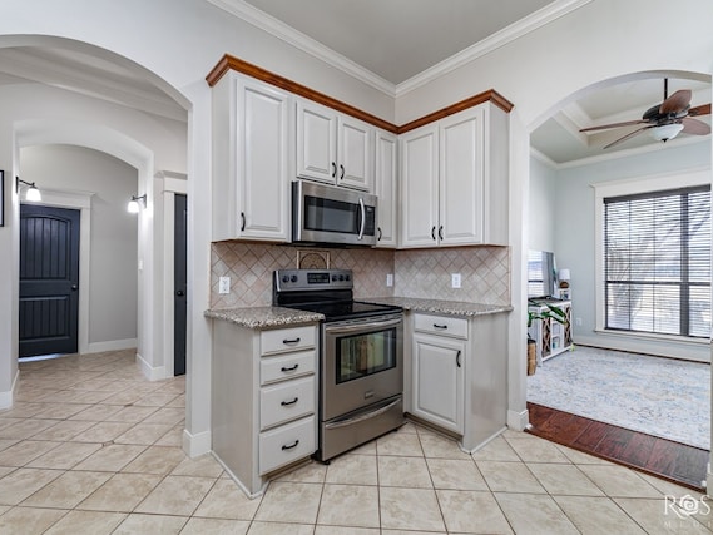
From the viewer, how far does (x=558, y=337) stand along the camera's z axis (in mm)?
4933

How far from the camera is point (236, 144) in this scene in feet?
6.78

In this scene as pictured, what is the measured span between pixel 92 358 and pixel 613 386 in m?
6.06

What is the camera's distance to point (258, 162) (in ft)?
7.06

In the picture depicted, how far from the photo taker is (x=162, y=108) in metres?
3.45

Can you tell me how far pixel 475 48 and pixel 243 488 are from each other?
138 inches

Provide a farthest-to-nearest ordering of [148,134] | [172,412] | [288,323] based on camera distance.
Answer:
[148,134]
[172,412]
[288,323]

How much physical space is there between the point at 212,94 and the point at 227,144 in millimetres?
461

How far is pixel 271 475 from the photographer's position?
1.94 metres

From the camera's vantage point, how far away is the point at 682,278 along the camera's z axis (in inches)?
189

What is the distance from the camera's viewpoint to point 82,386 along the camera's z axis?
335 cm

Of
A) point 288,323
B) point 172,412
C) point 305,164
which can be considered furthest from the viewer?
point 172,412

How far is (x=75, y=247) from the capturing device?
15.2 feet

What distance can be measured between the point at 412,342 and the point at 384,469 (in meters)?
0.87

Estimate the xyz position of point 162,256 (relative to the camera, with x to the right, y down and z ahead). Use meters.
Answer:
(-2.11, -0.12, 3.70)

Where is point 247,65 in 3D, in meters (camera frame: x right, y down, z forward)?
(-0.66, -1.22, 2.07)

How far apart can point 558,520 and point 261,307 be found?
6.60 ft

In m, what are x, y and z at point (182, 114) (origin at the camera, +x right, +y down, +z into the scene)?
(-1.85, -1.62, 3.62)

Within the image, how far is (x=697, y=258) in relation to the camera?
185 inches

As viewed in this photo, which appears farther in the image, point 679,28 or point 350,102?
point 350,102

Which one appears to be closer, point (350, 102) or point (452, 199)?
point (452, 199)

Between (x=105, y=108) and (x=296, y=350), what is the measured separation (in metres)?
3.10

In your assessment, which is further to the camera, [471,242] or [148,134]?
[148,134]
